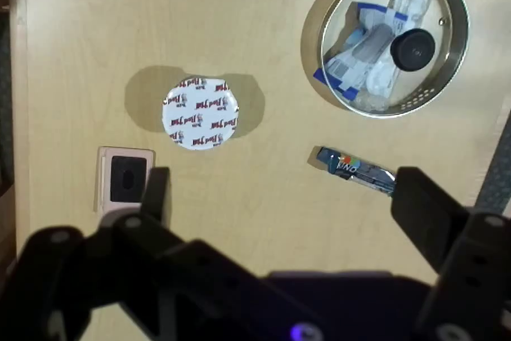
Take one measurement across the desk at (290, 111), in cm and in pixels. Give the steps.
True size: about 73.4 cm
Endpoints: (16, 111), (508, 111)
Size in pixels = 508 - 16 = 492 px
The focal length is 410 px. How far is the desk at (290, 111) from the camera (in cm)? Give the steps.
Depth = focal length * true size / size in pixels = 410 * 73.4 / 492 = 61.2 cm
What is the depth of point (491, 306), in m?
0.077
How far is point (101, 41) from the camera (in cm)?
56.6
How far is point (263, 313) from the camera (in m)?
0.074
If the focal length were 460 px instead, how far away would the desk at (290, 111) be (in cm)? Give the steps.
Depth = focal length * true size / size in pixels = 460 * 73.4 / 492 = 68.6 cm
